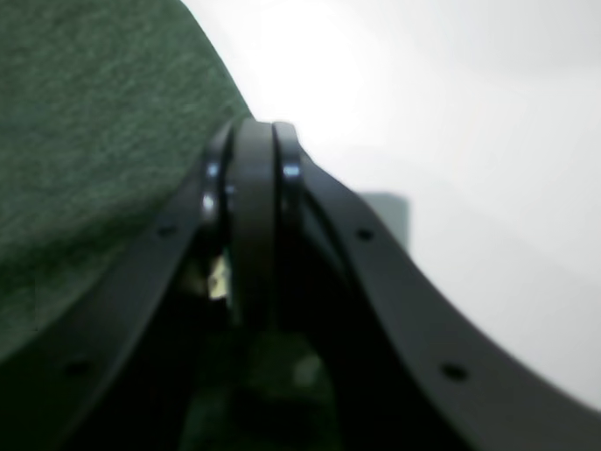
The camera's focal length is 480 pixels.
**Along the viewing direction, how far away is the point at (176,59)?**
0.131 m

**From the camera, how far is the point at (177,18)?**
0.130 m

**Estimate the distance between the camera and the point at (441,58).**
0.132 m

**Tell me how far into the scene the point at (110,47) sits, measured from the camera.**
0.130 m

